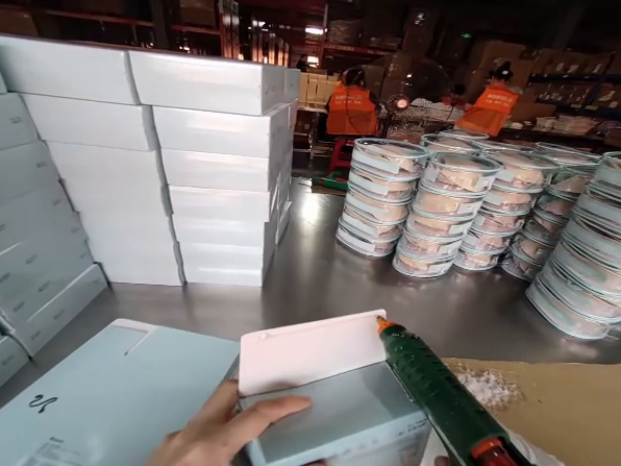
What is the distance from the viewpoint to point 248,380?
0.251 m

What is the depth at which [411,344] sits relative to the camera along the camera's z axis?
249 mm

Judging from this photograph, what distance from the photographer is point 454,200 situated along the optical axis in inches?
22.68

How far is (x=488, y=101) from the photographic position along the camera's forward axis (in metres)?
3.076

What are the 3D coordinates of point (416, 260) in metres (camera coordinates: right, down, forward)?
(0.225, 0.078, 0.683)

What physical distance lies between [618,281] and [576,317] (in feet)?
0.411

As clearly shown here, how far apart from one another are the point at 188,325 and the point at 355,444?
1.801ft

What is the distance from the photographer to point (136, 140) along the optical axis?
423 millimetres

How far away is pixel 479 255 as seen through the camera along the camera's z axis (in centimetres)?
71.6

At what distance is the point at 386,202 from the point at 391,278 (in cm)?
25.7

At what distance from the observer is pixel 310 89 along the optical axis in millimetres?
3749

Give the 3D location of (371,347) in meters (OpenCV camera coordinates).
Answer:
(0.056, 0.138, 0.298)

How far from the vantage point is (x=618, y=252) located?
1.486 ft

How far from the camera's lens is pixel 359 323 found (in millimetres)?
293

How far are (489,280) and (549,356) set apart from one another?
228 millimetres

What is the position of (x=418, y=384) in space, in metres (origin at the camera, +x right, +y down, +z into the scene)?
(0.075, 0.139, 0.225)
